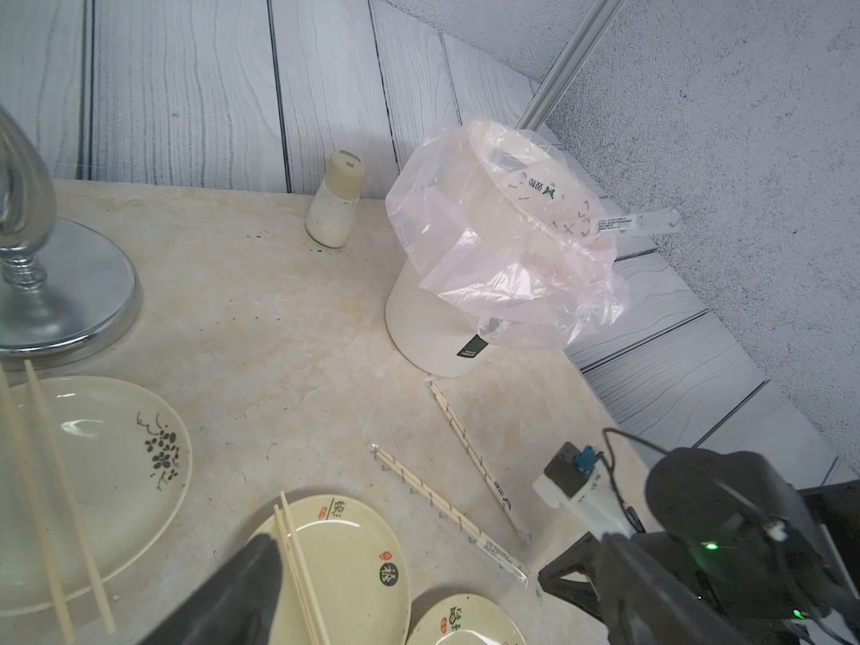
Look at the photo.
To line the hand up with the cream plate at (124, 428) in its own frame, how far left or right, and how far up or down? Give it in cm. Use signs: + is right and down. (-24.6, 10.1)
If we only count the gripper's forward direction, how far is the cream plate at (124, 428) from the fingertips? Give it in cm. 16.7
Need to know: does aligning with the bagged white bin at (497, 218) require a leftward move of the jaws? no
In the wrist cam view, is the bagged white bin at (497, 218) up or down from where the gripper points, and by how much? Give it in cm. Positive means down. -3.6
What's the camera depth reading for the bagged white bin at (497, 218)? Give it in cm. 31.4
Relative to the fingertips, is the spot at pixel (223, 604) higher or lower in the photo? lower
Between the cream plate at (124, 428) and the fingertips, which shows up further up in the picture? the cream plate at (124, 428)
